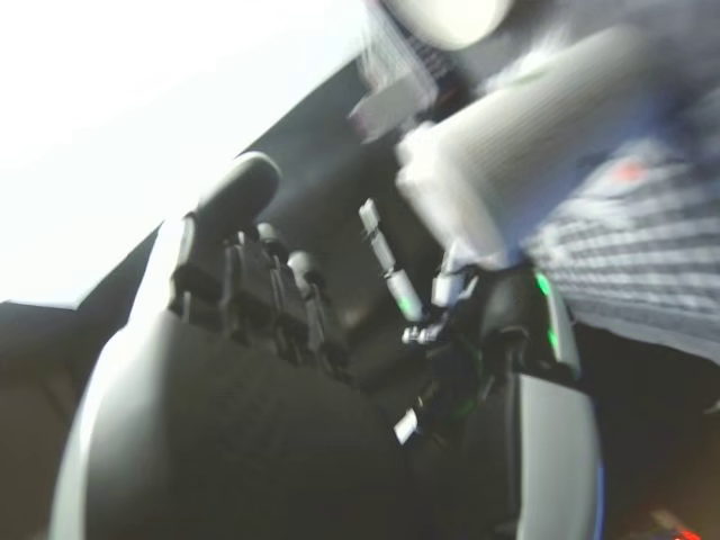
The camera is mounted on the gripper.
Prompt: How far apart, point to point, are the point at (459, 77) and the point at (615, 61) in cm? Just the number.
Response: 22.2

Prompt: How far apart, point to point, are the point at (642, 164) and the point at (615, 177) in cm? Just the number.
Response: 2.9

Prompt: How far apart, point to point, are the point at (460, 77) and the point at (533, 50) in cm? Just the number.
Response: 14.0

